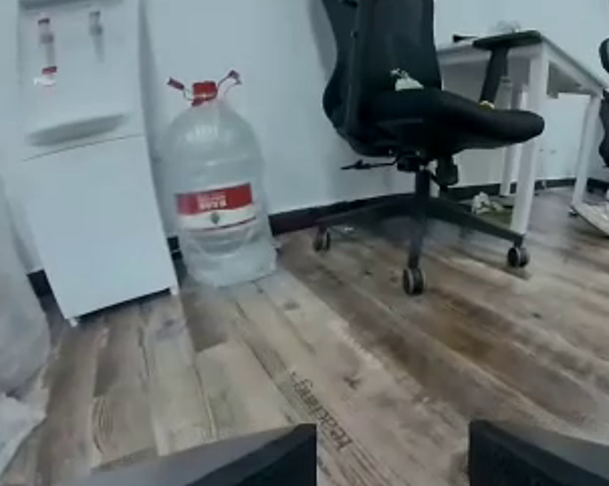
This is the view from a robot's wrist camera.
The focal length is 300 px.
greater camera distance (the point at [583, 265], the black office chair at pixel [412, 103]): the point at [583, 265]
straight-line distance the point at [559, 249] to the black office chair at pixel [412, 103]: 785mm
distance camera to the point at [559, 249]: 838mm
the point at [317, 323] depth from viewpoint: 605mm
